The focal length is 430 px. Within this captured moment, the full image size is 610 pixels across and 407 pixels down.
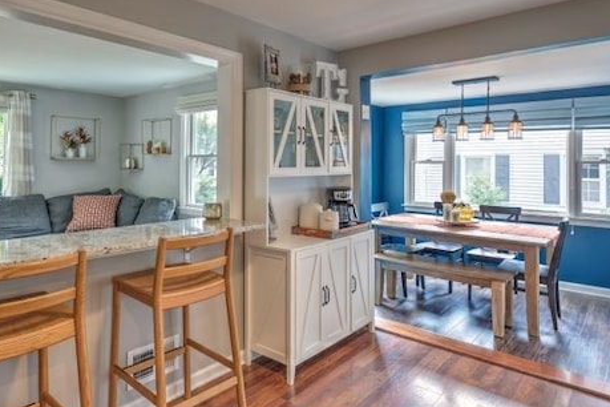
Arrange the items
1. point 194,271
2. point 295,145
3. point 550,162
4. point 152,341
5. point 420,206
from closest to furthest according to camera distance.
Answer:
point 194,271
point 152,341
point 295,145
point 550,162
point 420,206

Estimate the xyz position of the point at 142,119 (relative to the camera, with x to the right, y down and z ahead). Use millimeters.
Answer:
(-2218, -1148, 5832)

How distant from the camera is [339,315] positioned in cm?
304

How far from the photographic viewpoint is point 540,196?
5.29 metres

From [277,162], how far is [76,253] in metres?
1.46

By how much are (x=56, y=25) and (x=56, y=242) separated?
100 centimetres

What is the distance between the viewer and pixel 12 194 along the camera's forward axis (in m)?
5.10

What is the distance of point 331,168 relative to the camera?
3.21 metres

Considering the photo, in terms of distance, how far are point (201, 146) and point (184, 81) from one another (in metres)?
0.78

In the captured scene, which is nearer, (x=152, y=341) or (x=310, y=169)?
(x=152, y=341)

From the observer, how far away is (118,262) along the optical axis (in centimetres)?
215

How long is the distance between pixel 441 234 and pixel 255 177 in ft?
6.82

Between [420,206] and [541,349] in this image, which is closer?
[541,349]

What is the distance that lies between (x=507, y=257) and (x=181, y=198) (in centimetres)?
379

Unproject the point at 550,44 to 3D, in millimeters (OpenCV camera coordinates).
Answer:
(1476, -953, 2647)

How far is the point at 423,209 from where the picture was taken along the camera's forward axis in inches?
250

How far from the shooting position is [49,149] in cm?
542

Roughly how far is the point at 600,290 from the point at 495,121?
227 centimetres

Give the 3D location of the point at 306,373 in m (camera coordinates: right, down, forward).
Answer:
(0.01, 1.10, 2.75)

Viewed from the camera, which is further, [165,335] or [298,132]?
[298,132]

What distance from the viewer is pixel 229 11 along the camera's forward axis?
270 cm

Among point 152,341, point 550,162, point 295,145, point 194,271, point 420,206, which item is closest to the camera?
point 194,271

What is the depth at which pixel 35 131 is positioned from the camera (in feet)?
17.3
